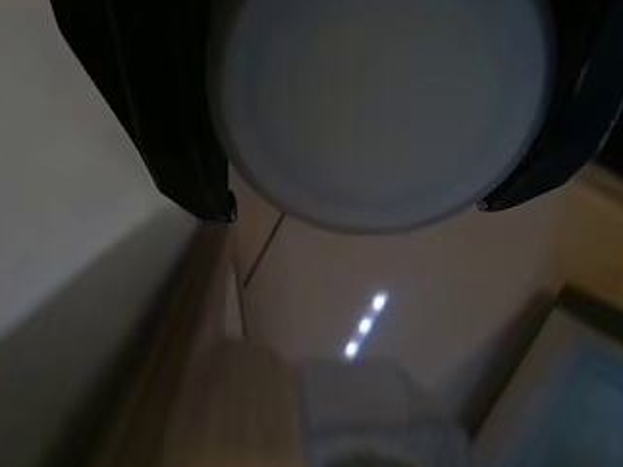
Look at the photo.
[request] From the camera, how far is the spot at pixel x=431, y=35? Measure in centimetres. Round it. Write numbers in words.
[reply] seven centimetres
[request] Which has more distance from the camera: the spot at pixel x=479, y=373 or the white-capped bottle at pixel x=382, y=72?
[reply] the spot at pixel x=479, y=373
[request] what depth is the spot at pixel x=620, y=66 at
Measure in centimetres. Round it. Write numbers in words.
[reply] eight centimetres
